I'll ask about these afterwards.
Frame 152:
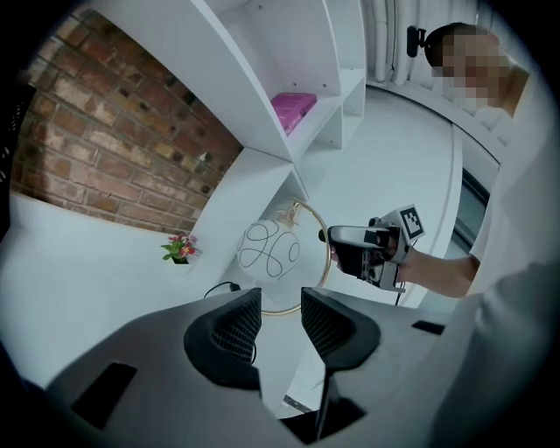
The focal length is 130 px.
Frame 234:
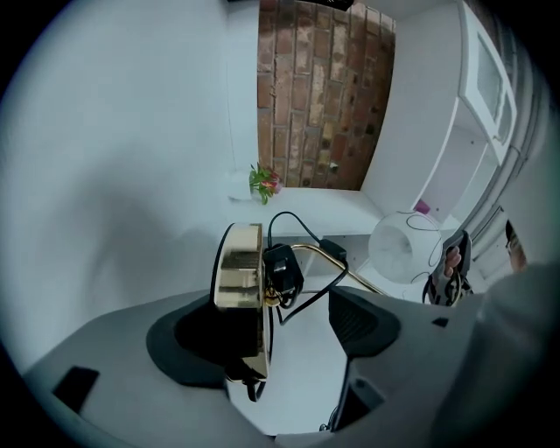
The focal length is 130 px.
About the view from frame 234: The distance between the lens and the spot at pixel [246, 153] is 0.391 metres.
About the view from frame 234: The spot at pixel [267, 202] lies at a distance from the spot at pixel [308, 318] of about 0.535 metres.
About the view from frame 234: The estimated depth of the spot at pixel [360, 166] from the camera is 0.519 metres.
